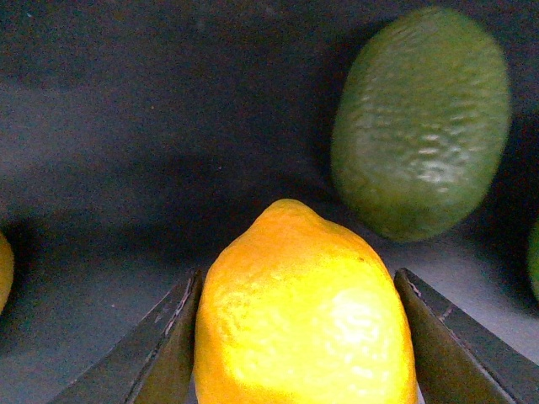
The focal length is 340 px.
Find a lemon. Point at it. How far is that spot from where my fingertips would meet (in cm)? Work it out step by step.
Where the fingertips would meet: at (295, 281), depth: about 10.0 cm
Lemon: at (303, 311), depth: about 7.6 cm
Forward = object depth - fingertip depth = 7.6 - 10.0 = -2.4 cm
Right of the fingertips: about 0.0 cm
Down from the fingertips: about 0.2 cm
Total distance = sqrt(forward^2 + right^2 + down^2) = sqrt((-2.4)^2 + 0.0^2 + 0.2^2) = 2.4 cm
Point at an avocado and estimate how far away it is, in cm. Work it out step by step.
Position in the image: (421, 122)
Edges: (341, 100), (504, 148)
Apparent size = sqrt((504 - 341)^2 + (148 - 100)^2) = 170 px
True size: about 5.6 cm
Depth = focal length * true size / apparent size = 340 * 5.6 / 170 = 11.2 cm
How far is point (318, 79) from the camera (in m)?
0.16
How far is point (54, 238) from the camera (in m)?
0.15
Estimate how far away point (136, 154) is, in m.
0.16
